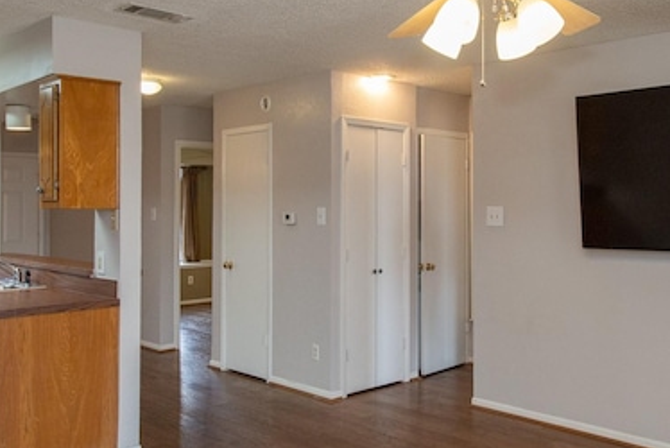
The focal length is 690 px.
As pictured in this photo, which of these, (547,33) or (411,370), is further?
(411,370)

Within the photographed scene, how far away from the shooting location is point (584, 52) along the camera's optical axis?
407 cm

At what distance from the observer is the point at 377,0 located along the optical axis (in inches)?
129

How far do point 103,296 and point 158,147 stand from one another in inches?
117

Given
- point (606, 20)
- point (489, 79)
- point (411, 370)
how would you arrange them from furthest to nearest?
point (411, 370), point (489, 79), point (606, 20)

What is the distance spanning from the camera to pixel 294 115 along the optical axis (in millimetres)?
5293

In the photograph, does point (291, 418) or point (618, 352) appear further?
point (291, 418)

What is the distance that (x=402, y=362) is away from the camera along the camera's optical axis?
18.1 ft

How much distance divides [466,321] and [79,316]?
333 cm

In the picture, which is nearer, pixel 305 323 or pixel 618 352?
pixel 618 352

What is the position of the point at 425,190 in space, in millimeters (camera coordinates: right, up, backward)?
(754, 275, -5648)

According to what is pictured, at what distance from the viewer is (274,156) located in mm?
5475

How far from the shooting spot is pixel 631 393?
12.7ft

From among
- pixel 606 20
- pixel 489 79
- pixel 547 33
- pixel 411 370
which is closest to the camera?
pixel 547 33

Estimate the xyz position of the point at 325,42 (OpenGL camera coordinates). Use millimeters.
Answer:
(-53, 1093, -4136)

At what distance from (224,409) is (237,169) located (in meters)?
1.99

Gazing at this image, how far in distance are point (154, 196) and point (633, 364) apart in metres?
4.65

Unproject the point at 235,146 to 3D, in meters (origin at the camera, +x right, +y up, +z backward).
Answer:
(-0.82, 0.66, -5.89)

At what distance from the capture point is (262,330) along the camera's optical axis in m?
5.64

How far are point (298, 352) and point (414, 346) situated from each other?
0.97 meters

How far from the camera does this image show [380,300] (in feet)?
17.6

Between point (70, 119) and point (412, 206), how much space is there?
2.70m

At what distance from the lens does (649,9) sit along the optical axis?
3291mm
